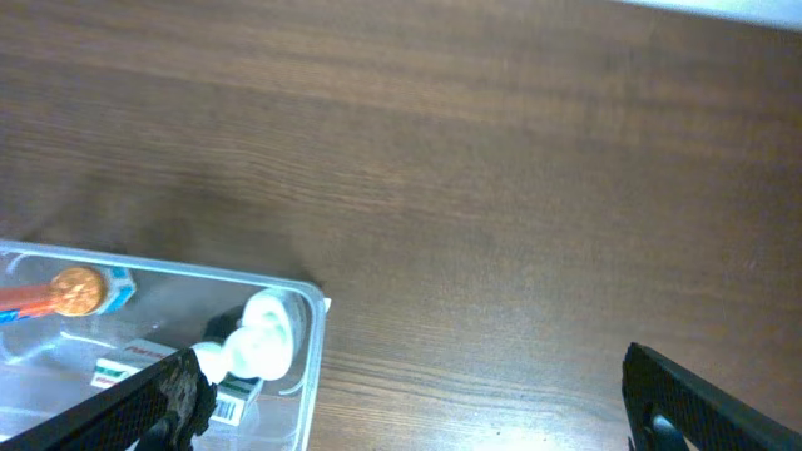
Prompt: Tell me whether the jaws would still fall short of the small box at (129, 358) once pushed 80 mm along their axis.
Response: Yes.

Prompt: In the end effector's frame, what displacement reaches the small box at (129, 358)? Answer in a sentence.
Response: The fingertips will meet the small box at (129, 358) after a gripper-frame move of 22.2 cm left, 16.8 cm down and 18.3 cm forward.

